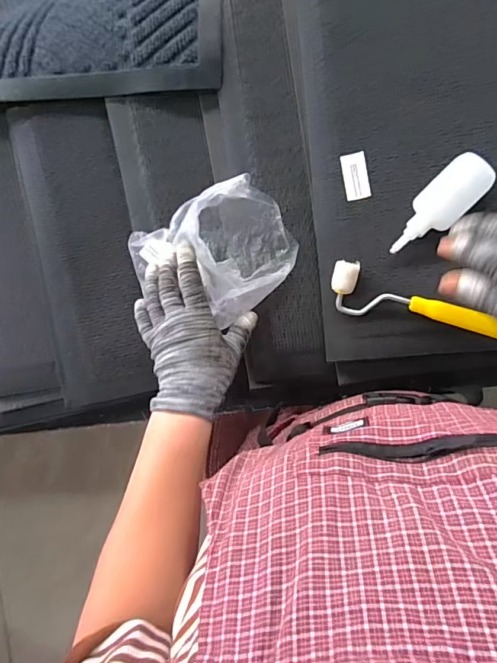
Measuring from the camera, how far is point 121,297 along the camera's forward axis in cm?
54.8

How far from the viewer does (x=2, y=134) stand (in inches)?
21.62

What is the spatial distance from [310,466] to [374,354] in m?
0.225

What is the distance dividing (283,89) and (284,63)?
2.7 centimetres

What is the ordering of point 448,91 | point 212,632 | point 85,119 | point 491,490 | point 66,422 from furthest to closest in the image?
point 66,422 > point 85,119 > point 448,91 > point 491,490 > point 212,632

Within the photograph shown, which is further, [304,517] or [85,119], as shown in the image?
[85,119]

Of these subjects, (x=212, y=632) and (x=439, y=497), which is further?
(x=439, y=497)

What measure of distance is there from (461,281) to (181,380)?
0.893 feet

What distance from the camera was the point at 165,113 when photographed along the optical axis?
1.684 ft

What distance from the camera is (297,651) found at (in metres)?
0.201

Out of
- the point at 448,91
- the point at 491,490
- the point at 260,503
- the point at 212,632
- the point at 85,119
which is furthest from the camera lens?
the point at 85,119

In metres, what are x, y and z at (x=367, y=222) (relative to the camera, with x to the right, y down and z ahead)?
(0.132, -0.121, 0.479)

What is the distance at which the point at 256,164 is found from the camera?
0.503 m

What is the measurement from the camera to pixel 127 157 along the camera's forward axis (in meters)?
0.524

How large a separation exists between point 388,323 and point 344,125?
0.223 metres

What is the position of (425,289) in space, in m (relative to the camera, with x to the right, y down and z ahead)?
(0.188, -0.045, 0.461)

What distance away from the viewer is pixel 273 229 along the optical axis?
50.0cm

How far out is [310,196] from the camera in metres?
0.498

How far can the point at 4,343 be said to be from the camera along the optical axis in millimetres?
575

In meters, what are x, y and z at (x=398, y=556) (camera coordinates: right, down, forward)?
(0.079, 0.118, 0.225)

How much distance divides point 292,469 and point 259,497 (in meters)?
0.029
